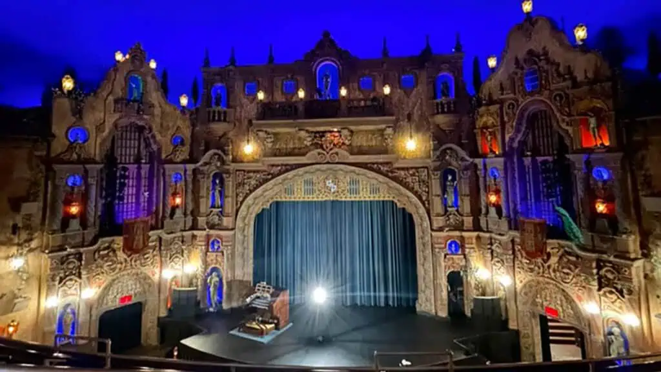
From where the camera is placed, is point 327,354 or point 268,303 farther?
point 268,303

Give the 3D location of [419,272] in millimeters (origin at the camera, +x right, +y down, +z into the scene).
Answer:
(4314, 4189, 16844)

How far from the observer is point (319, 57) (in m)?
17.5

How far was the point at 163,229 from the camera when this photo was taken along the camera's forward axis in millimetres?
16078

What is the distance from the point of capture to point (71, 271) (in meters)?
13.4

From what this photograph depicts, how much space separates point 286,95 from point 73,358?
14.2 m

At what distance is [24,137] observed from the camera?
1250 centimetres

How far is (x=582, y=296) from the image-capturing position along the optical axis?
1205cm

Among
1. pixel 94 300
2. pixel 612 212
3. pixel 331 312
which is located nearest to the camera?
pixel 612 212

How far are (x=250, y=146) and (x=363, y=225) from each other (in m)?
7.18

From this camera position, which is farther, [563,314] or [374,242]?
[374,242]

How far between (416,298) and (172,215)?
12.7 meters

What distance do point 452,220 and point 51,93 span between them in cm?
1763

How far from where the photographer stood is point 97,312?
14.2 metres

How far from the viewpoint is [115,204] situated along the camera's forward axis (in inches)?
603

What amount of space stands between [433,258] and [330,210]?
5.83 metres

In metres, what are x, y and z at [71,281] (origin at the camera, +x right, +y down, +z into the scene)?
(-9.95, 3.68, 13.40)

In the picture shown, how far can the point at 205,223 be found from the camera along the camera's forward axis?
17.2 meters

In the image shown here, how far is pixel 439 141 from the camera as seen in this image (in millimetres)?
16625

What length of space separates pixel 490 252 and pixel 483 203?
2.20 m

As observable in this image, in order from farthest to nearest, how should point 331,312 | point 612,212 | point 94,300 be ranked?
point 331,312 > point 94,300 > point 612,212

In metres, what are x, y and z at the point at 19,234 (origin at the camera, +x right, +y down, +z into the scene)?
(-10.85, 1.70, 12.16)

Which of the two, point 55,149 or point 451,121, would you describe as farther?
point 451,121
